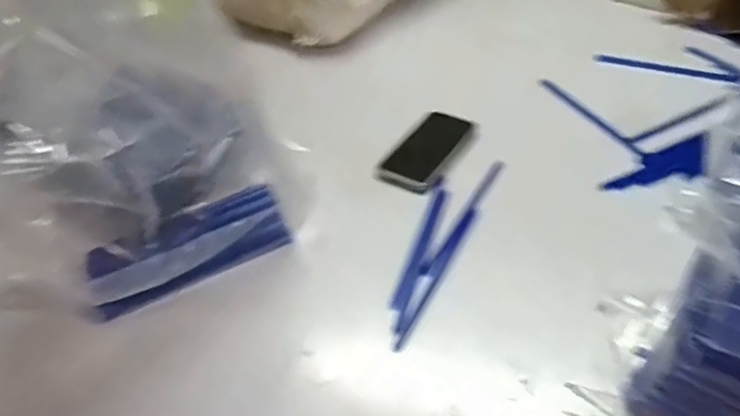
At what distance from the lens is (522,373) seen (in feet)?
1.794

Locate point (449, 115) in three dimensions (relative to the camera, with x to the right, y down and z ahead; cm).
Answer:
(11.4, -13.2, 84.9)

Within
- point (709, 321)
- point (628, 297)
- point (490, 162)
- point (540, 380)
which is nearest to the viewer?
point (709, 321)

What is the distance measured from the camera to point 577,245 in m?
0.639

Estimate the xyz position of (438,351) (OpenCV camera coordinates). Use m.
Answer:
(0.065, 0.137, 0.567)

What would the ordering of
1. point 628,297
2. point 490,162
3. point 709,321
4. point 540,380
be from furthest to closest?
1. point 490,162
2. point 628,297
3. point 540,380
4. point 709,321

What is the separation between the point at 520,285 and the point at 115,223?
42.5 centimetres

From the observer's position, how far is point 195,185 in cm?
66.5

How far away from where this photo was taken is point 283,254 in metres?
0.658

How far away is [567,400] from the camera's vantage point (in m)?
0.519

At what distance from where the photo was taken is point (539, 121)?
2.757 ft

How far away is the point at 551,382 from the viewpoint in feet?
1.756

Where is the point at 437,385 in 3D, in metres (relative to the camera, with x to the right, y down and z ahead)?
(0.061, 0.161, 0.539)

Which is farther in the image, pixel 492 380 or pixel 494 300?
pixel 494 300

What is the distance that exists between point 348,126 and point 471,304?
30.0cm

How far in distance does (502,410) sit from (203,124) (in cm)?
41.4

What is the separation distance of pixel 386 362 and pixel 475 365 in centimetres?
8.4

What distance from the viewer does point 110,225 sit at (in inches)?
24.21

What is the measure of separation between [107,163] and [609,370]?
0.510 m

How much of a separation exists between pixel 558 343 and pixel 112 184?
462 millimetres

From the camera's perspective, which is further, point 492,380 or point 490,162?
point 490,162

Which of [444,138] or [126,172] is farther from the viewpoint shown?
[444,138]

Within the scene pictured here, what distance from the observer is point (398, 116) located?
0.819 m
